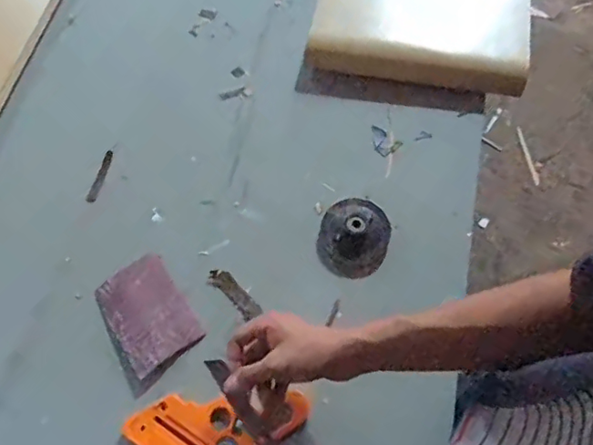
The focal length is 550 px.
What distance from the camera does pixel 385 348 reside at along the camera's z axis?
49.6 cm

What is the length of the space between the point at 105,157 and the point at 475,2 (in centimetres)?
110.8

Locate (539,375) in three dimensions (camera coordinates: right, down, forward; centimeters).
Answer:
(17.3, 10.8, 40.4)

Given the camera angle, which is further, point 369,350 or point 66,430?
point 66,430

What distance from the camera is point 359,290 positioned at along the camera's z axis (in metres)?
0.683

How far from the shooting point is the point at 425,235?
68.0 cm

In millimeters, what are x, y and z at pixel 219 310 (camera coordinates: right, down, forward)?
(-90, 102, 653)

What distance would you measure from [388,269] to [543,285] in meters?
0.239

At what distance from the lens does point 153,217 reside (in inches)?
27.64

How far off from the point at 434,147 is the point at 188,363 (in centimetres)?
40.6

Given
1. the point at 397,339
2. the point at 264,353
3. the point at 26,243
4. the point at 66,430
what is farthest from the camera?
the point at 26,243

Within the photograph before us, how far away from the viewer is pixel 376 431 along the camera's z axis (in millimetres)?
594

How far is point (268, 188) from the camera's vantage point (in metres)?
0.707

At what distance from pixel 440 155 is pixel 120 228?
0.423 metres

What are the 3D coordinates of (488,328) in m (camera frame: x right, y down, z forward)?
(0.159, 0.087, 0.467)

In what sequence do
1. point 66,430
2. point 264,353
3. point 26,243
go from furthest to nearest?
point 26,243
point 66,430
point 264,353

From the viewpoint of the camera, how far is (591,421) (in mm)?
332

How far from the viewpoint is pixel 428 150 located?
0.715 meters

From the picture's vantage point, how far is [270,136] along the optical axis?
2.373 feet

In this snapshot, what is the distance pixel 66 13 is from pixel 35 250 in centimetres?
40.9

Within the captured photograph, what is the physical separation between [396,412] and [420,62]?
444 mm

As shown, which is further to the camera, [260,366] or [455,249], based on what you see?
[455,249]
